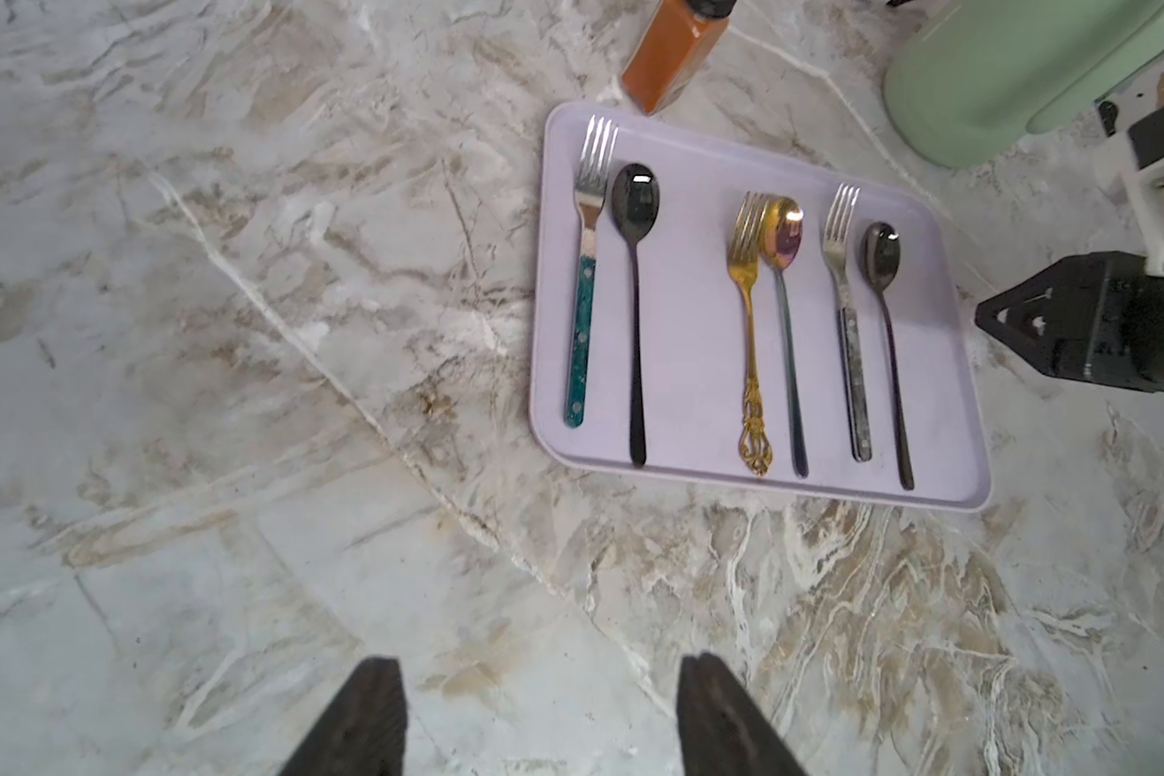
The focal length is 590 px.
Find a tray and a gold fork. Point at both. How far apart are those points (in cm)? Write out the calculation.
Tray: at (708, 171), depth ≈ 48.9 cm
Gold fork: at (749, 226), depth ≈ 46.6 cm
Gap in the image plane ≈ 5.4 cm
Depth gap = 48.9 - 46.6 = 2.3 cm
Total distance = √(gap in the image plane² + depth gap²) = √(5.4² + 2.3²) = 5.9 cm
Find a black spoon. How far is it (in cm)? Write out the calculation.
Location: (637, 186)
Opposite edges: (634, 163), (634, 463)
Apparent size = 463 - 163 = 300 px
True size ≈ 20.2 cm
Distance = focal length × true size / apparent size = 590 × 20.2 / 300 = 39.7 cm
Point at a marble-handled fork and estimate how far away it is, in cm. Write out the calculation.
Location: (601, 131)
Opposite edges: (565, 418), (601, 118)
Apparent size = √((601 - 565)² + (418 - 118)²) = 302 px
True size ≈ 22.4 cm
Distance = focal length × true size / apparent size = 590 × 22.4 / 302 = 43.8 cm
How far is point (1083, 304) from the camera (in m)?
0.321
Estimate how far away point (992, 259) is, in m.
0.568
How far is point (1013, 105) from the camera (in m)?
0.506
